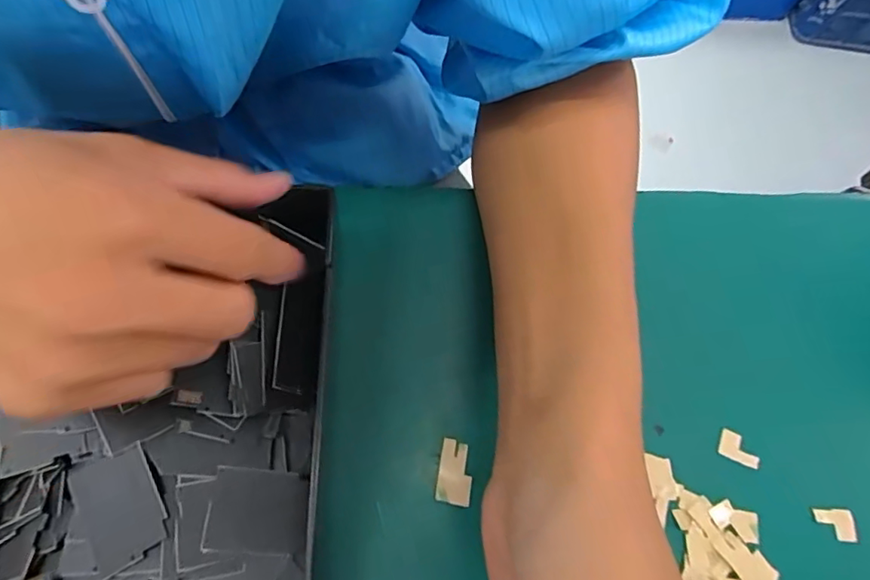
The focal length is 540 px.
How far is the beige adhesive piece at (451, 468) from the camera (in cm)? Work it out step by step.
Edges: (456, 440), (451, 505)
Actual span ≈ 3.0 cm
Span in pixels = √((456 − 451)² + (505 − 440)²) = 65 px
Distance = focal length × actual span ÷ span in pixels = 540 × 3.0 ÷ 65 = 24.9 cm
